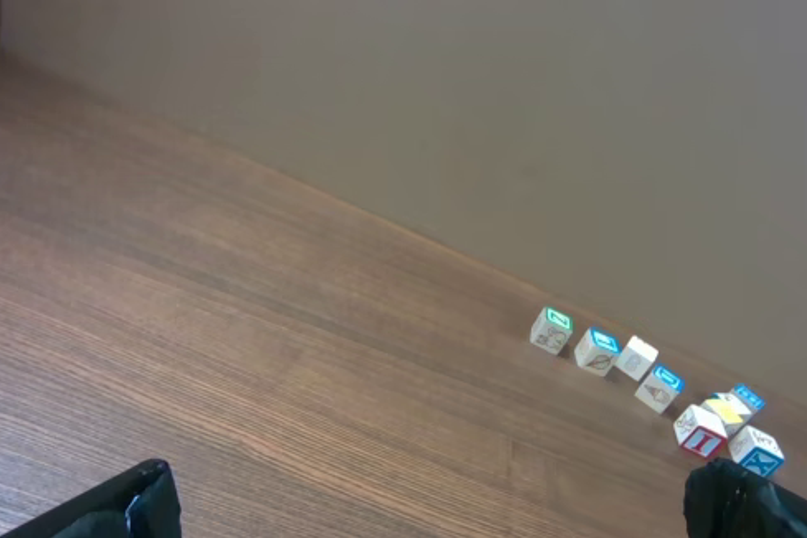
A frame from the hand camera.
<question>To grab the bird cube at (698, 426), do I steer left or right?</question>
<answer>Right.</answer>
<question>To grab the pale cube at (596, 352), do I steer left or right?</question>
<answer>Right.</answer>
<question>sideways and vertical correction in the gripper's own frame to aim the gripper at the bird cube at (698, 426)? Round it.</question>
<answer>Right: 22 centimeters, then down: 23 centimeters.</answer>
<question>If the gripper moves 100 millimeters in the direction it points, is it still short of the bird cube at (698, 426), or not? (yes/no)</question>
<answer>Yes.</answer>
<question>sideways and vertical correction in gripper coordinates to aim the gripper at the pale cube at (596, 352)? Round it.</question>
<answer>Right: 15 centimeters, then down: 20 centimeters.</answer>
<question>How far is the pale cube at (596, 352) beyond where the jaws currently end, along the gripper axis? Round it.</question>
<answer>37 centimeters.</answer>
